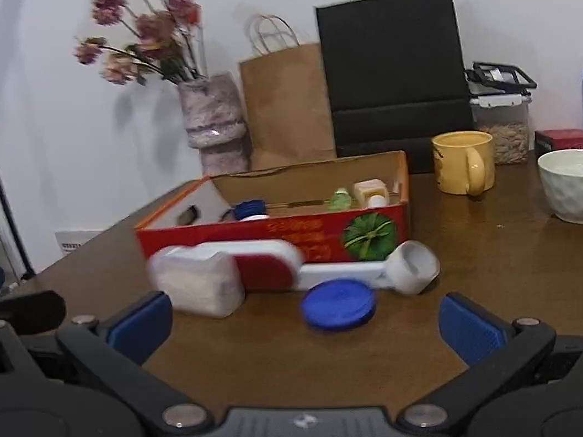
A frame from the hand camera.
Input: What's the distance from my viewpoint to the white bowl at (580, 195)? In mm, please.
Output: 392 mm
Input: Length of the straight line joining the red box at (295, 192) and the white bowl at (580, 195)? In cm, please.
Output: 42.8 cm
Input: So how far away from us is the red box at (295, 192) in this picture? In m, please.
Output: 0.665 m
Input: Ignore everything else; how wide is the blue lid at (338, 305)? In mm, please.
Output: 66 mm
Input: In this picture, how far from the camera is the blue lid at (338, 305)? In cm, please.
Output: 35.7 cm
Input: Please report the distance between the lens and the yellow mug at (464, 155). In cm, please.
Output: 55.4 cm
